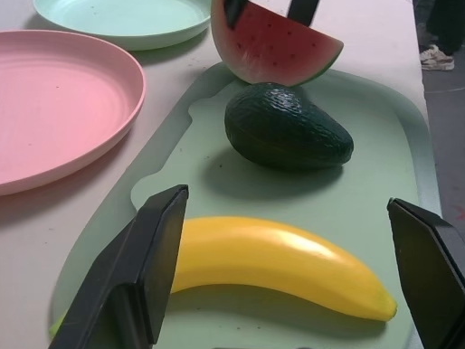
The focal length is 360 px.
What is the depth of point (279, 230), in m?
0.190
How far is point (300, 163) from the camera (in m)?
0.245
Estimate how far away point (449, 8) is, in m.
2.095
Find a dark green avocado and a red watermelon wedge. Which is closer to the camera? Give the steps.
Dark green avocado: at (275, 127), depth: about 22.9 cm
Red watermelon wedge: at (270, 48), depth: about 31.0 cm
Compare the depths: 22.9 < 31.0
Closer to the camera: dark green avocado
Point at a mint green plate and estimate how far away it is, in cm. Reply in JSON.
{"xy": [135, 8], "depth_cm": 42.9}
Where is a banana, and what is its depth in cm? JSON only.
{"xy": [247, 251], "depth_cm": 18.1}
